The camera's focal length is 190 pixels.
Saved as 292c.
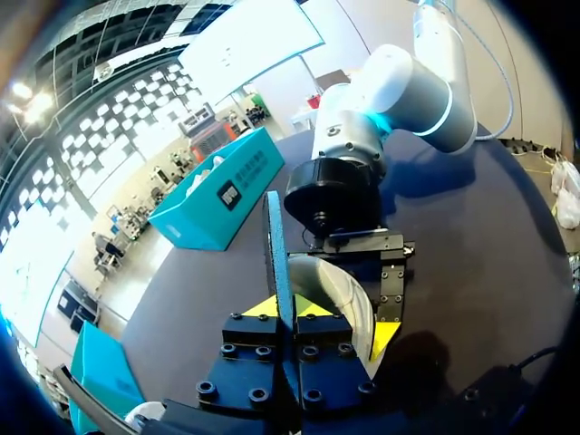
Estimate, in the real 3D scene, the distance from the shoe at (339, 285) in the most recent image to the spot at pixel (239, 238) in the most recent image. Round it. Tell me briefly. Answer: ~0.3 m
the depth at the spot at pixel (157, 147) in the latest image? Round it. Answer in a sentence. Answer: It's roughly 5.3 m from the lens.
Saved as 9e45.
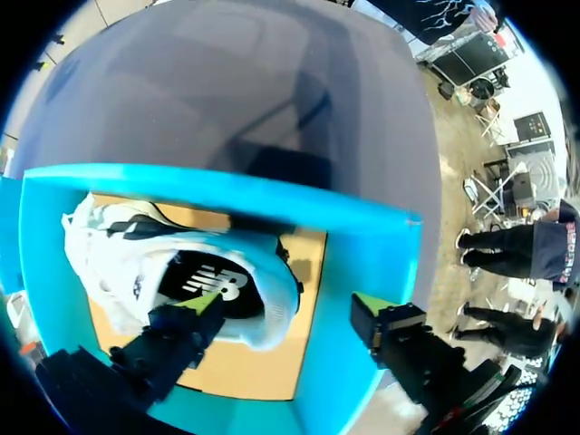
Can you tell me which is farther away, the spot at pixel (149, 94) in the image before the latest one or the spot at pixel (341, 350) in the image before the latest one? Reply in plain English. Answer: Probably the spot at pixel (149, 94) in the image before the latest one.
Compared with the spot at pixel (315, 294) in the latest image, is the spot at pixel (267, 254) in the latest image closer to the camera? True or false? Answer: True.
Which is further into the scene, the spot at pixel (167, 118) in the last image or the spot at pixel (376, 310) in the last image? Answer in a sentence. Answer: It would be the spot at pixel (167, 118) in the last image.
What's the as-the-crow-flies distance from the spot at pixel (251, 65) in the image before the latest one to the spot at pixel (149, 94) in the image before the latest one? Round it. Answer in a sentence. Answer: It's about 6.5 m.
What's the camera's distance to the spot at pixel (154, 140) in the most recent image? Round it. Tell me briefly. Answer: 0.2 m, roughly.
